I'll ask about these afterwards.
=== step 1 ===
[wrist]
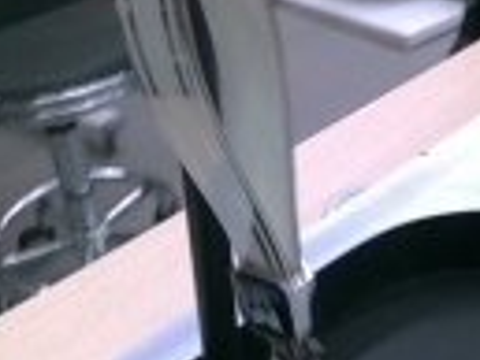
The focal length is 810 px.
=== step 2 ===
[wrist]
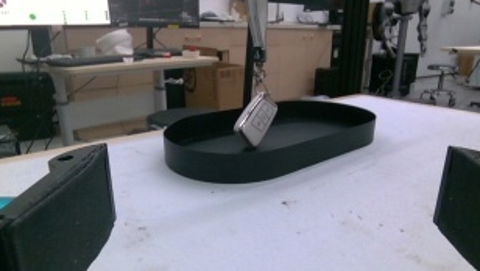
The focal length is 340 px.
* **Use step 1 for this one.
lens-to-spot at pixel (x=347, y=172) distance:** 0.443 m.
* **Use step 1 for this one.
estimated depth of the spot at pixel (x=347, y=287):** 0.308 m.
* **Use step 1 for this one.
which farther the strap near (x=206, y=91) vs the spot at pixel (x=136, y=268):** The spot at pixel (x=136, y=268).
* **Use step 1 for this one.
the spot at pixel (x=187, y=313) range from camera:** 0.342 m.
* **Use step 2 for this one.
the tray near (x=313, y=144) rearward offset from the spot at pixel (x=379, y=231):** 0.112 m.
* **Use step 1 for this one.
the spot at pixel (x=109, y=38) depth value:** 1.091 m.
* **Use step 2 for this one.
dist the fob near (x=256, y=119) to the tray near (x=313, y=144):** 0.075 m.
